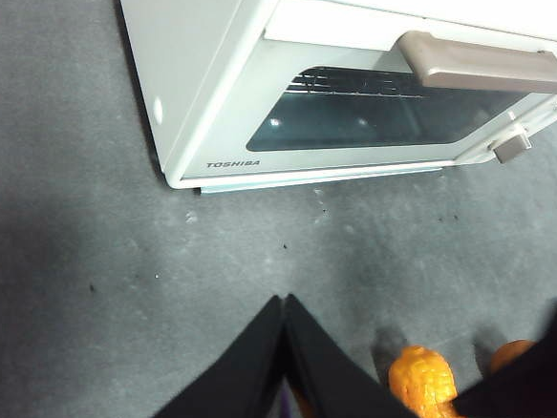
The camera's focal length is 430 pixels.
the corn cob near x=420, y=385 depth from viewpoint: 31.4cm
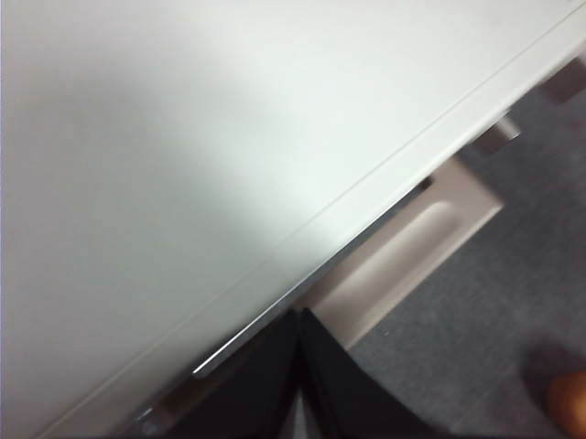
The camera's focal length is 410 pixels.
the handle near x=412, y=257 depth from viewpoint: 14.2cm
